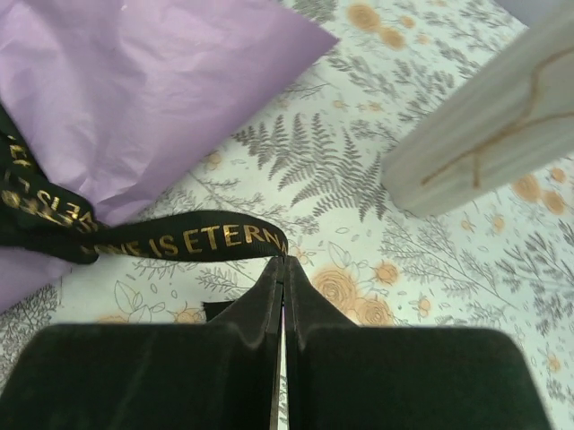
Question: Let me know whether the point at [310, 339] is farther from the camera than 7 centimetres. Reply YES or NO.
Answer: NO

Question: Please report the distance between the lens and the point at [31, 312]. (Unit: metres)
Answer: approx. 0.237 metres

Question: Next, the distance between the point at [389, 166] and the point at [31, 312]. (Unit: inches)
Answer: approx. 12.1 inches

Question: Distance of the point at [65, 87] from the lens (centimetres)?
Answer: approx. 21.2 centimetres

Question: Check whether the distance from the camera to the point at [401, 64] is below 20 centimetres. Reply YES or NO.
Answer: NO

